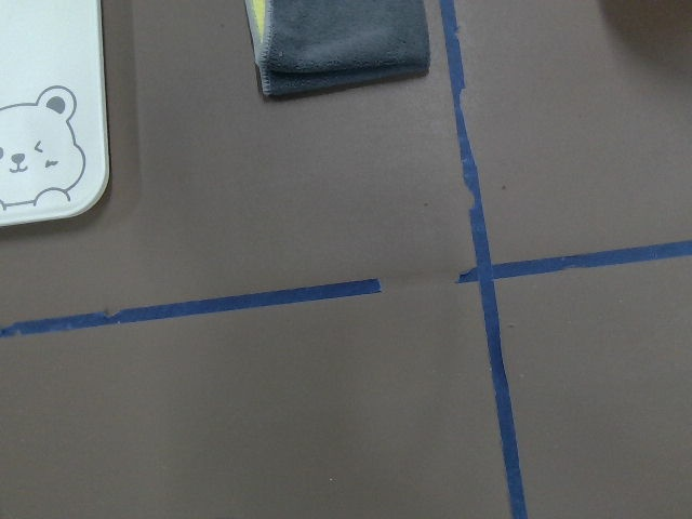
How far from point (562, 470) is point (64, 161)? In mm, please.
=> 410 mm
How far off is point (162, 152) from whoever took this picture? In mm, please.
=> 367 mm
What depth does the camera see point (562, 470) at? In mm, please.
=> 325 mm
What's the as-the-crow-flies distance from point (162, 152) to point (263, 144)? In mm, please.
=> 75 mm
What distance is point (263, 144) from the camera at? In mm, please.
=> 363 mm
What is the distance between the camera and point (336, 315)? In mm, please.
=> 346 mm
